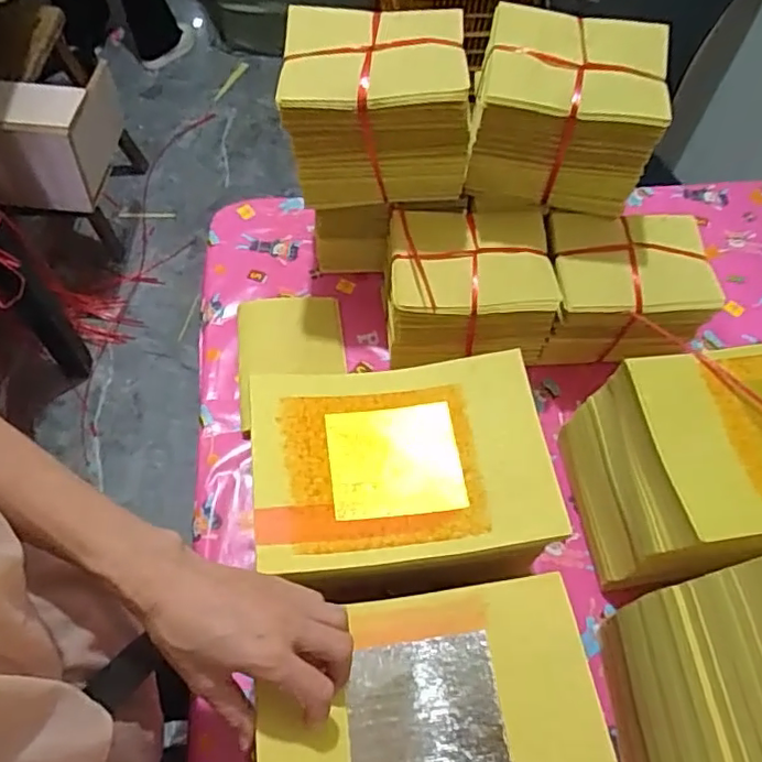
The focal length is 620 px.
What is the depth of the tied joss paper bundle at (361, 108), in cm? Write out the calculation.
Endpoints: (370, 11), (370, 205)
Real span ≈ 18.6 cm
Span in pixels = 205 − 11 = 194 px
Distance from the camera = focal length × real span / span in pixels = 620 × 18.6 / 194 = 59.4 cm
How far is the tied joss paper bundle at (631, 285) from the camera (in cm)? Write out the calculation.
Endpoints: (559, 288), (721, 288)
Real span ≈ 17.4 cm
Span in pixels = 721 − 559 = 162 px
Distance from the camera = focal length × real span / span in pixels = 620 × 17.4 / 162 = 66.6 cm
